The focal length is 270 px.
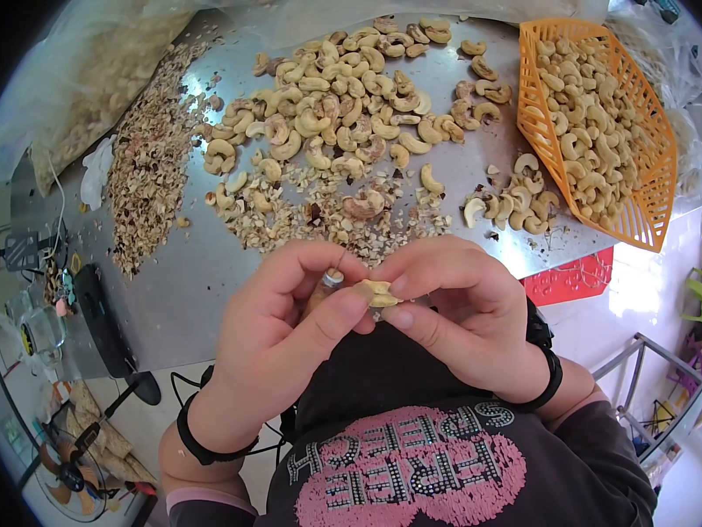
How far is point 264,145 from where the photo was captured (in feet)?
0.683

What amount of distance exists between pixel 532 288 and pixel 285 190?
18.22 inches

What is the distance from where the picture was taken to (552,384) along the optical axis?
0.161 m

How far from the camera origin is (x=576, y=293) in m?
0.422

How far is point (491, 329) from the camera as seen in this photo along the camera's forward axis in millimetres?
125

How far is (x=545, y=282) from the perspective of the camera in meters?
0.422

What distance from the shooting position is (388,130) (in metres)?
0.190

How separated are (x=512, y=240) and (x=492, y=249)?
0.87 inches

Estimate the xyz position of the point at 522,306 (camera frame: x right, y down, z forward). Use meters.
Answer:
(0.090, 0.022, 0.121)

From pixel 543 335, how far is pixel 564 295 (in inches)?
13.92

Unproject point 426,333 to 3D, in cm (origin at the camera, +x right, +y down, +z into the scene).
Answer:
(3.8, 3.5, 13.0)

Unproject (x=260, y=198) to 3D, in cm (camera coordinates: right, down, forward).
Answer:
(-7.6, -5.4, 21.2)

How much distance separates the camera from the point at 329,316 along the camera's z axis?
4.81 inches

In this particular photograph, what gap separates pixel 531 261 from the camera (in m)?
0.209

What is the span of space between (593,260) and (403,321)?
0.557 meters

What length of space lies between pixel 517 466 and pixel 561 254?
0.198 m

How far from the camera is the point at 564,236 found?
20.2 centimetres

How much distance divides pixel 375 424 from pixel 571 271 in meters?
0.489
